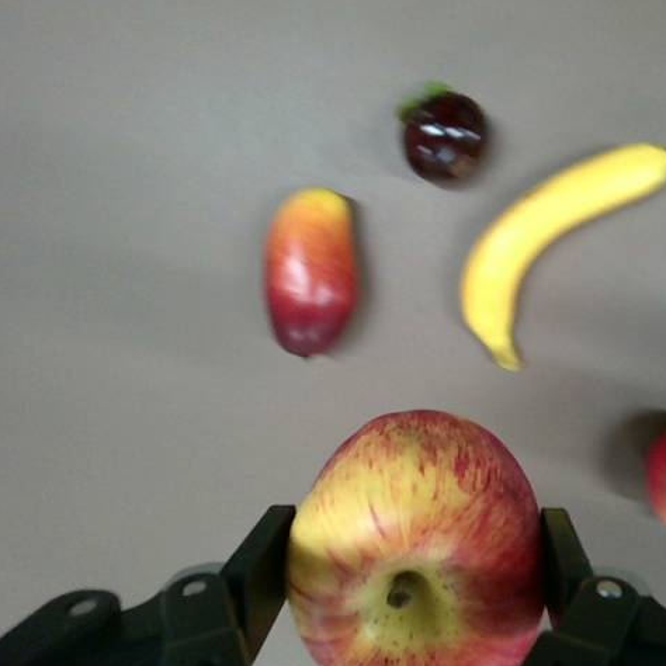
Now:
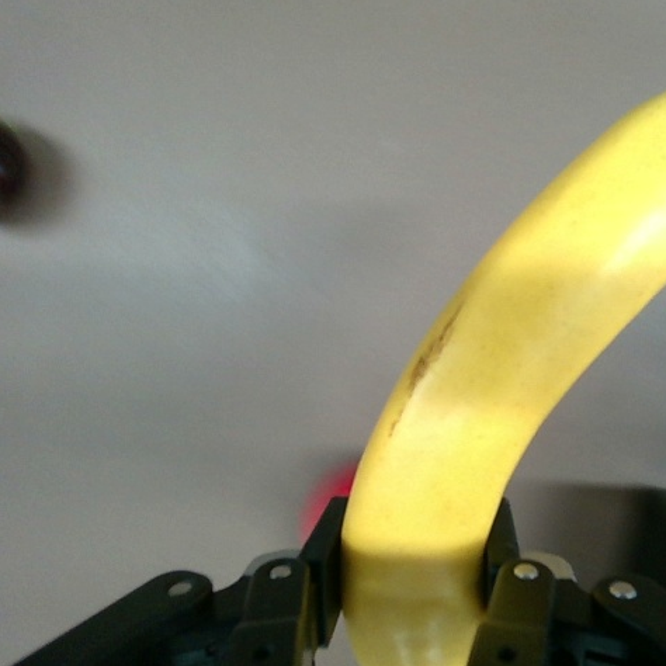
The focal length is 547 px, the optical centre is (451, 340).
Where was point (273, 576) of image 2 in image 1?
on the gripper
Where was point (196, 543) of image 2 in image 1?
[534, 465]
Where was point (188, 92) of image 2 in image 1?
[620, 107]
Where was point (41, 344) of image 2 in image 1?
[453, 290]
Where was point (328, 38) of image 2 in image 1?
out of view
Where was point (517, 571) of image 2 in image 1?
on the gripper
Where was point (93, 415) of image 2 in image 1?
[479, 352]
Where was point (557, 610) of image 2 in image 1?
on the gripper
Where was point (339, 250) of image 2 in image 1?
out of view
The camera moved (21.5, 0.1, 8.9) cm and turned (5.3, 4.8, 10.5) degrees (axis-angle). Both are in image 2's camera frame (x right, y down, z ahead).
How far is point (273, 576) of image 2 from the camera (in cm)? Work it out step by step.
In image 1: it moves with the camera, so can't triangulate
Depth by eye ~ 11.5 cm
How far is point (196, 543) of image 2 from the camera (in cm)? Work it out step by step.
In image 1: (534, 465)
Lens distortion: small
Without the rotation = (534, 465) rotated by (-5.3, -4.8, -10.5) degrees = (516, 504)
Shift in x = 516 - 196 = 320 px
Pixels from centre = 516 - 451 = 65 px
Depth = (focal length * move right - pixels from centre * move ahead) / shift = (547 * 21.5 - 65 * 8.9) / 320 = (11760.5 - 578.5) / 320 = 11182 / 320 = 34.9 cm
